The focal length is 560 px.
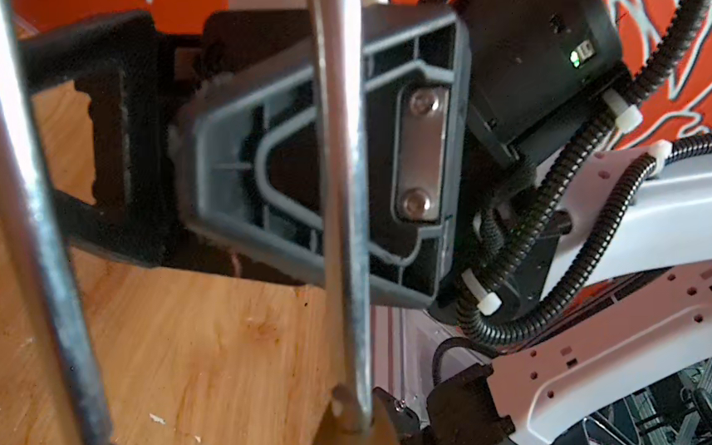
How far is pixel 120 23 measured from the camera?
150mm

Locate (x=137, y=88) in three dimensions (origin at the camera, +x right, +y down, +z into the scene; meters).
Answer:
(-0.060, -0.033, 0.158)

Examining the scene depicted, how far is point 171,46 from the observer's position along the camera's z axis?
181 millimetres

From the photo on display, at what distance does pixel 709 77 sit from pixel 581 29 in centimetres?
53.1

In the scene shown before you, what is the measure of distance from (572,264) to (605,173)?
5.3 centimetres

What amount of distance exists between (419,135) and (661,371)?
0.34 meters

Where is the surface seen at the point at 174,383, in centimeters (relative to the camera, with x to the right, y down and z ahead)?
(-13.8, 11.5, 41.2)

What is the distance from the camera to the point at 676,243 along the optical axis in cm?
29.6

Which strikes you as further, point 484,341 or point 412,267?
point 484,341

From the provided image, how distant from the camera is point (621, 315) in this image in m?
0.41

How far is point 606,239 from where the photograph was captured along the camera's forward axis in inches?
10.79

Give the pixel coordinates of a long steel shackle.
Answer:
(5, 71)

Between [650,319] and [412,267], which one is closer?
[412,267]

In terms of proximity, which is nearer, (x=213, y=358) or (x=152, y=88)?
(x=152, y=88)

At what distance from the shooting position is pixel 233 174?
8.5 centimetres

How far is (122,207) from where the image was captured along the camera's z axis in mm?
156

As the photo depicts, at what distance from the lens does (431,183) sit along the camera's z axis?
0.13 metres

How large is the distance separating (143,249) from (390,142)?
0.08m
